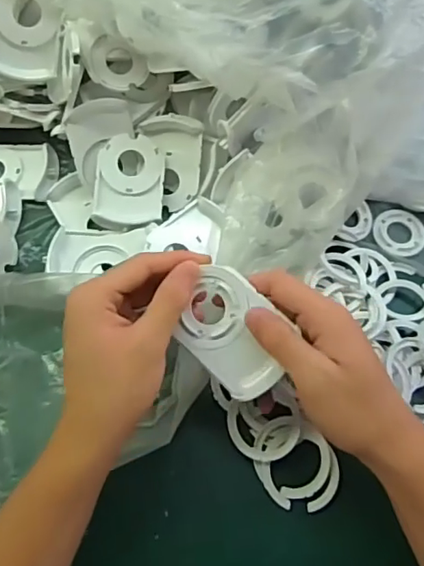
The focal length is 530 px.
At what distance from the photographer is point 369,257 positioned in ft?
1.464

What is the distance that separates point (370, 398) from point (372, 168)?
18.5cm

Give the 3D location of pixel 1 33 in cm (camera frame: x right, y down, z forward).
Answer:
(-17.3, -20.4, 40.9)

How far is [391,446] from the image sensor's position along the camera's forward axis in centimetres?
30.9

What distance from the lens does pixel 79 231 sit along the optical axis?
0.455 meters

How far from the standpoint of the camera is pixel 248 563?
1.221 ft

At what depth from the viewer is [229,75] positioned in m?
0.377

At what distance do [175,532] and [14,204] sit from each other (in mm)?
289

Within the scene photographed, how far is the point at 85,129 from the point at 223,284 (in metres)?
0.210

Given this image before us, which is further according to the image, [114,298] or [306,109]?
[306,109]

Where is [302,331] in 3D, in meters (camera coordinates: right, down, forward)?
(0.054, 0.028, 0.328)

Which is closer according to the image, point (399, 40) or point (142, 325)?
point (142, 325)

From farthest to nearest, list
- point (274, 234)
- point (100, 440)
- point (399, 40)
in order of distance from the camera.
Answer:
point (274, 234)
point (399, 40)
point (100, 440)

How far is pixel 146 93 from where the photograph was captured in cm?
47.2

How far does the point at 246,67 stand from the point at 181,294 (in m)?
0.177

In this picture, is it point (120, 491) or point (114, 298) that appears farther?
point (120, 491)

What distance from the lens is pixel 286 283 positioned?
327mm

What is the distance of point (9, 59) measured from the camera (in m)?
0.422

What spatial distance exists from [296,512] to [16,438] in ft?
0.633

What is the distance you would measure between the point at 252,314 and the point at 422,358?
156mm

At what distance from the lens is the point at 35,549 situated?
30.0cm

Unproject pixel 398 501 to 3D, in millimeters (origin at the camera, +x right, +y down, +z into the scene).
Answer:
(105, 121, 322)

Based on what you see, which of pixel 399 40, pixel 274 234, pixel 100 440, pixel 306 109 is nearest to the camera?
pixel 100 440
